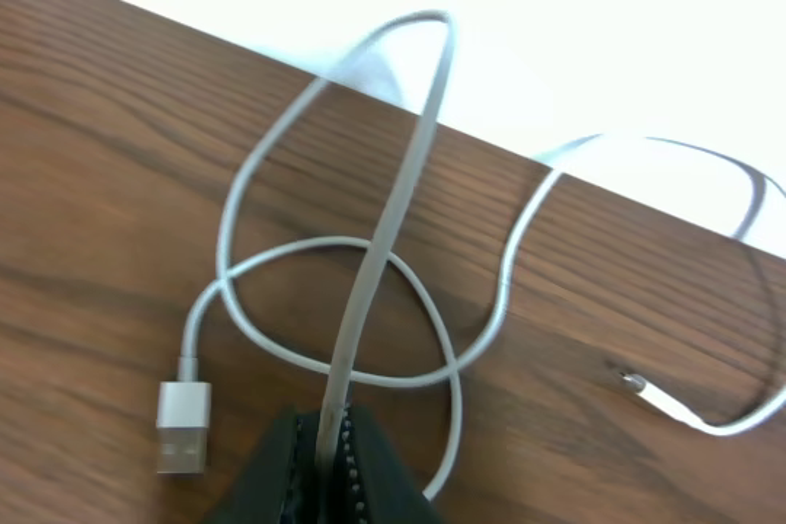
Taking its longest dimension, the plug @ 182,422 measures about 1.0 in.
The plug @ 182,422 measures 0.6 in across.
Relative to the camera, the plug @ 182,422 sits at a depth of 5.7 in.
